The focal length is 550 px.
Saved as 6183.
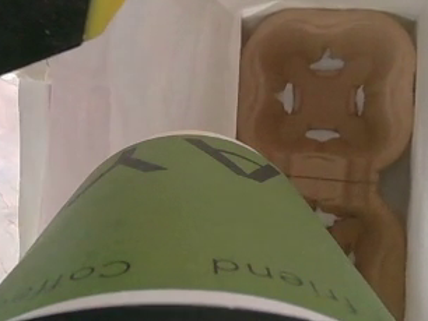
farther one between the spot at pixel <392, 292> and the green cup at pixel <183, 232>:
spot at pixel <392, 292>
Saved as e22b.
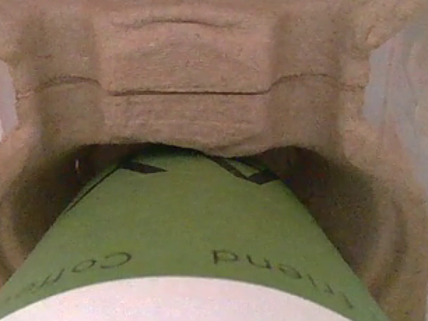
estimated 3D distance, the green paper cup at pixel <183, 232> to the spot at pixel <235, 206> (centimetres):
1.8
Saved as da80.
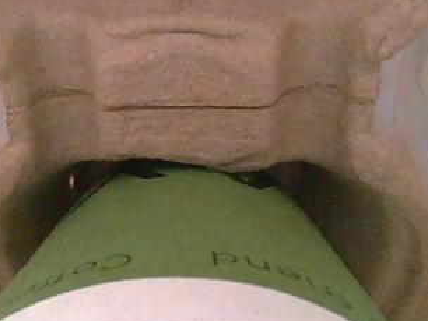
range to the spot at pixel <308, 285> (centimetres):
8.0
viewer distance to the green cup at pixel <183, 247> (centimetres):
8.4
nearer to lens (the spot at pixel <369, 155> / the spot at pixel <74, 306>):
spot at pixel <74, 306>
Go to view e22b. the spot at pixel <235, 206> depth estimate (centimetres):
10.4
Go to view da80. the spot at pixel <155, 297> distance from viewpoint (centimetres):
6.9
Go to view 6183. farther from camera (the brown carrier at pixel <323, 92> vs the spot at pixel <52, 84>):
brown carrier at pixel <323, 92>
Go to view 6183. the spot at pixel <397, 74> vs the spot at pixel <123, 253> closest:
spot at pixel <123, 253>
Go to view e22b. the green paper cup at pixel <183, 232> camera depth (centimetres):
8.9
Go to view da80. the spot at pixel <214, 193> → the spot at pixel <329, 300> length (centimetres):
4.1
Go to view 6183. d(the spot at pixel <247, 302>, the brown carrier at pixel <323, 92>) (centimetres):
30.5
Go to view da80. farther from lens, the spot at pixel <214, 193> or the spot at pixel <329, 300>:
spot at pixel <214, 193>
